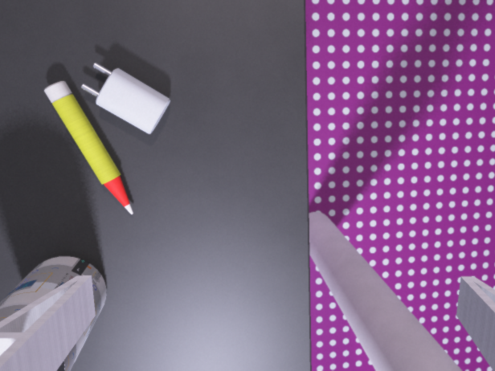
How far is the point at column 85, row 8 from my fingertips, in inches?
12.8 inches
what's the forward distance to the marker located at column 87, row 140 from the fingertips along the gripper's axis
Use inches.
9.7 inches
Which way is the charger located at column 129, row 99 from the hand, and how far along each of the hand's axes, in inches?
4.6 inches left; 1.4 inches up; 9.6 inches forward
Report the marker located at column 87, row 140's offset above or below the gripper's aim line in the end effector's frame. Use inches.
0.2 inches up
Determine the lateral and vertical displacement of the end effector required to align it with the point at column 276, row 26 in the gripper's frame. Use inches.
0.1 inches left; 3.7 inches up
